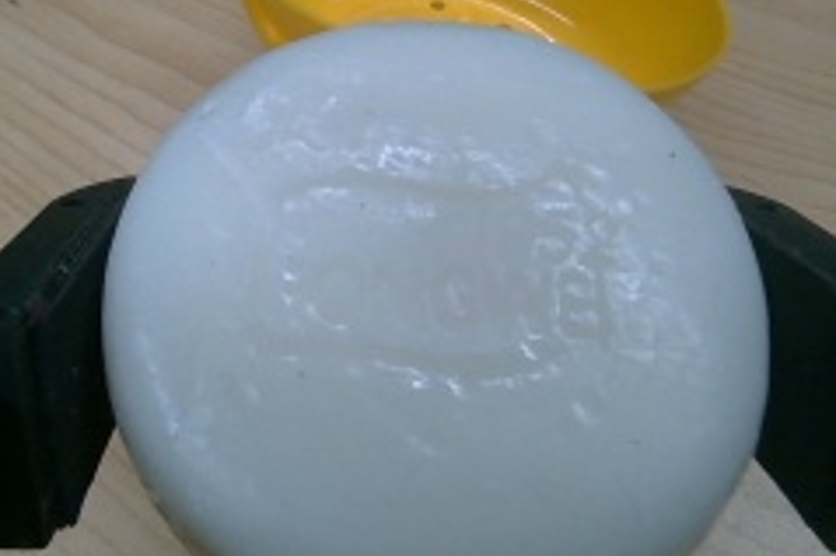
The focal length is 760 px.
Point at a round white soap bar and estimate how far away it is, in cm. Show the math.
Pixel: (435, 330)
Endpoints: (106, 321), (764, 321)
Apparent size = 764 − 106 = 658 px
True size ≈ 6.3 cm
Depth = focal length × true size ÷ apparent size = 760 × 6.3 ÷ 658 = 7.3 cm
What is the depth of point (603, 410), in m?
0.066
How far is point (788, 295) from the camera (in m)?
0.077
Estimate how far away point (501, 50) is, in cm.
8.3
